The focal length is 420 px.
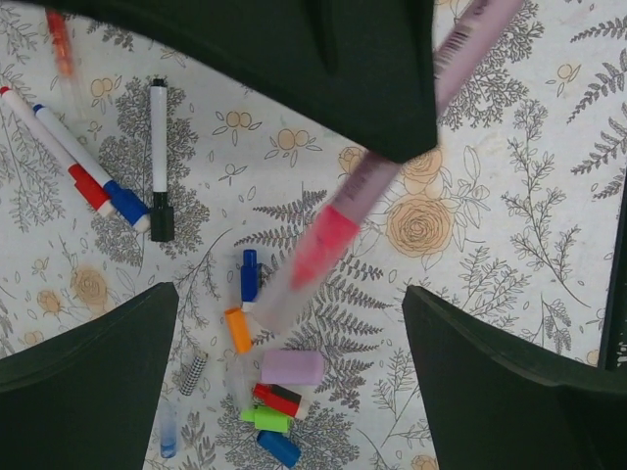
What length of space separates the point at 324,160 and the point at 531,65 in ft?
0.42

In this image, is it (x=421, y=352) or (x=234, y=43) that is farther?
(x=421, y=352)

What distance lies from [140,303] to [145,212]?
0.18 metres

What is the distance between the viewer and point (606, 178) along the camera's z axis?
246 millimetres

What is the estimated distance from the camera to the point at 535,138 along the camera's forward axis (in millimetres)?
247

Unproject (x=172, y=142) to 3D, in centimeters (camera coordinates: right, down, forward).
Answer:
(-9.3, -6.1, 27.5)

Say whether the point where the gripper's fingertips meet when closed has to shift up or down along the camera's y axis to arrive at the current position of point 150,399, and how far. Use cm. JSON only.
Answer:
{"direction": "down", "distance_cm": 2.7}

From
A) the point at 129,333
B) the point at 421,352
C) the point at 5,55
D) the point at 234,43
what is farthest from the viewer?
the point at 5,55

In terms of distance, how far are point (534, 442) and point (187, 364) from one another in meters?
0.28

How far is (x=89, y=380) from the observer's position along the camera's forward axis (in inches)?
3.26

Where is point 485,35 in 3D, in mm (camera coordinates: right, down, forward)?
(42, -48, 104)

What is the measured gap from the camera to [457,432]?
10.1 cm

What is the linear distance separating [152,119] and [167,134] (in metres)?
0.01

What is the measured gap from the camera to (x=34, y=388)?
2.57 inches

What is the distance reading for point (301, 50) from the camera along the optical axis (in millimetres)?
81

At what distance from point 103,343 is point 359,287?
0.666 ft

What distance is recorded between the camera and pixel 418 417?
11.47 inches

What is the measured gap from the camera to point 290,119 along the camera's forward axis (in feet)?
0.86

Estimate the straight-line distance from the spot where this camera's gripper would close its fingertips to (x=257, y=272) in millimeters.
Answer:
130

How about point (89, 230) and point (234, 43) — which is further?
point (89, 230)

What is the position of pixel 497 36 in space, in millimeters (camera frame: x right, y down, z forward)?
(45, -49, 105)

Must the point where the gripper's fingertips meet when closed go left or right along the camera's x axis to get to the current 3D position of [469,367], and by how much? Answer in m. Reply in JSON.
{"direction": "right", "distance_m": 0.042}

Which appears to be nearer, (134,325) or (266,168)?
(134,325)

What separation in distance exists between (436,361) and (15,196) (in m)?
0.32

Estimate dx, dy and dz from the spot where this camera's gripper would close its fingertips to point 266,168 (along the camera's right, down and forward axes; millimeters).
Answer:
(-22, -63, 122)

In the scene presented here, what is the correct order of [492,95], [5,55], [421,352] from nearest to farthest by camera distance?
[421,352] < [492,95] < [5,55]

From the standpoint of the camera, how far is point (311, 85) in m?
0.08
